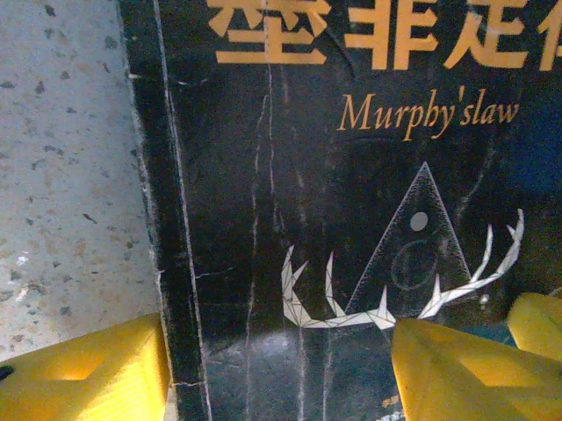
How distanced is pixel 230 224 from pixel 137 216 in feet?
0.100

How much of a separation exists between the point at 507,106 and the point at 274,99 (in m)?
0.069

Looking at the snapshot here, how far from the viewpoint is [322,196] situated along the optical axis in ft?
0.278

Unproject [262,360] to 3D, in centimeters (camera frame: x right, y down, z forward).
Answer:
(-0.5, 4.1, 9.3)

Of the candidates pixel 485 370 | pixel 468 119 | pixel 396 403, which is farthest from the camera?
pixel 396 403

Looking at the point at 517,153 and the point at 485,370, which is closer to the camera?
the point at 485,370

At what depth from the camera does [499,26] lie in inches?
3.39

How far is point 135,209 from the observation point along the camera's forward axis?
92 millimetres

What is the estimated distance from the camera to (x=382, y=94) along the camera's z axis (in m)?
0.083

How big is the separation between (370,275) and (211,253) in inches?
1.81

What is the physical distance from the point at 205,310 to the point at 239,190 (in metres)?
0.031

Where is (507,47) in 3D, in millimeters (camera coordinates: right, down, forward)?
(60, -43, 89)

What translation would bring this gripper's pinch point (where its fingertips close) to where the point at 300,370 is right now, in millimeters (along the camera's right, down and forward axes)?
(4, 12, 6)

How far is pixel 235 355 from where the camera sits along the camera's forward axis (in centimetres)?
9.0

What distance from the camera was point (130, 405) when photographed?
66mm

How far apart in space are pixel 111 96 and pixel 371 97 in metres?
0.063

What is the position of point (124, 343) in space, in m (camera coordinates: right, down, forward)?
(-0.034, 0.029, 0.073)

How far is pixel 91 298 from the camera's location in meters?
0.095

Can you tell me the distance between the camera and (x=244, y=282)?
3.31 inches

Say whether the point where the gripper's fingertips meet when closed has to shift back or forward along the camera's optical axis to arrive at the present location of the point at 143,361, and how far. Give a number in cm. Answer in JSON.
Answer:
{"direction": "back", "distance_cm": 2.2}

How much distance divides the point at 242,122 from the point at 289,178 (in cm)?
1.7

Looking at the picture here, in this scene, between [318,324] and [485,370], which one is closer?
[485,370]

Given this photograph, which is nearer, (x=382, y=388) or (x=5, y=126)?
(x=5, y=126)

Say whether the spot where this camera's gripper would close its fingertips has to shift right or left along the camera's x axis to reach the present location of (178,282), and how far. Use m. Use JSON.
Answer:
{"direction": "left", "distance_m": 0.025}

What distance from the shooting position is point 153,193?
0.072 m

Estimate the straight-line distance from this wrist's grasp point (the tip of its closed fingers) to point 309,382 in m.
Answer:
0.021

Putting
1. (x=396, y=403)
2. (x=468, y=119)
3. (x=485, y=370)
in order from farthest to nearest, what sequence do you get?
(x=396, y=403), (x=468, y=119), (x=485, y=370)
